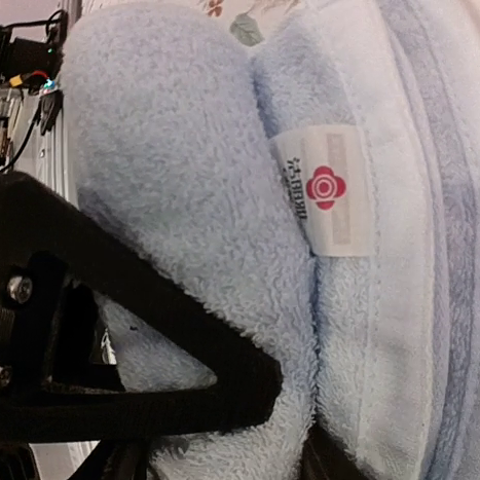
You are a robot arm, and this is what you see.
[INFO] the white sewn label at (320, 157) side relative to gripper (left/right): Right
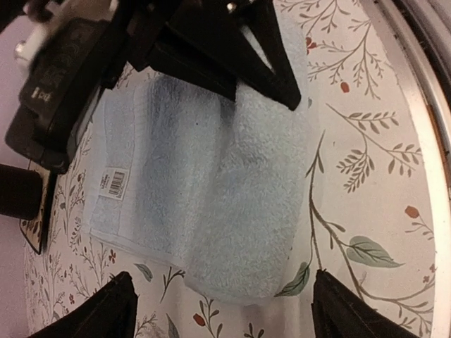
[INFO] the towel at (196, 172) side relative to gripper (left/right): Left
